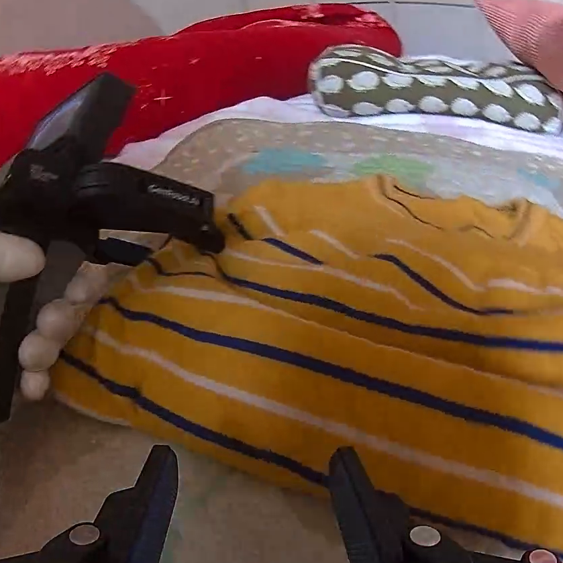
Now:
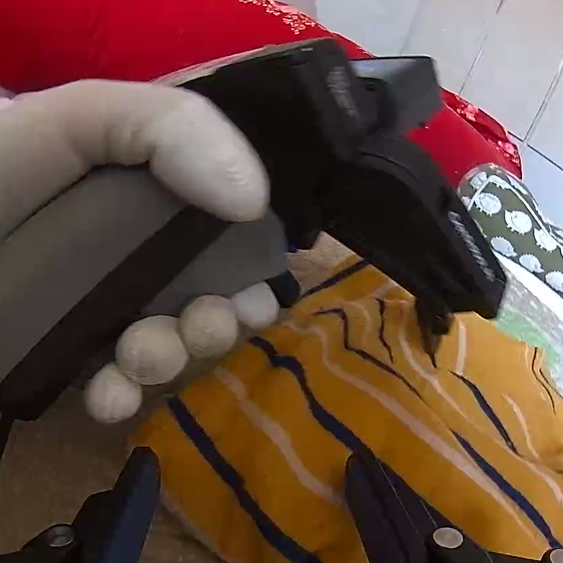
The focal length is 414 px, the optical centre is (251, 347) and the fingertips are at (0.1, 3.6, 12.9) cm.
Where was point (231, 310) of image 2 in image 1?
[62, 303]
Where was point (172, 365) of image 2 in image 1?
[51, 352]
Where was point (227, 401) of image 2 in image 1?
[105, 350]
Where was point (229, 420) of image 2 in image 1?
[114, 361]
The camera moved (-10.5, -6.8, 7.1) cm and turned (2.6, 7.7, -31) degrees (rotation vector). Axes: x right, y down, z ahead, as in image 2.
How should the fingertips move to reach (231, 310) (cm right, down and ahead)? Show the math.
Same point in image 1: (62, 303)
Lens distortion: too large to triangulate
Depth ≈ 12.1 cm
Right of the camera = (x - centre x) * depth / focal length = (231 - 251) * 12.1 / 414 = -0.6 cm
Down from the camera = (y - centre y) * depth / focal length = (310 - 347) * 12.1 / 414 = -1.1 cm
From the fingertips = (right, down, depth) - fingertips = (-0.6, -1.1, 12.1) - (0.1, 3.6, 12.9) = (-0.7, -4.7, -0.8) cm
If I closed now, would that point be between the fingertips? no
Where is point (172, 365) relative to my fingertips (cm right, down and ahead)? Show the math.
Same point in image 1: (51, 352)
Lens distortion: too large to triangulate
Depth ≈ 11.0 cm
Right of the camera = (x - centre x) * depth / focal length = (172 - 251) * 11.0 / 414 = -2.1 cm
Down from the camera = (y - centre y) * depth / focal length = (365 - 347) * 11.0 / 414 = 0.5 cm
From the fingertips = (right, down, depth) - fingertips = (-2.1, 0.5, 11.0) - (0.1, 3.6, 12.9) = (-2.2, -3.1, -1.9) cm
If I closed now, would that point be between the fingertips? no
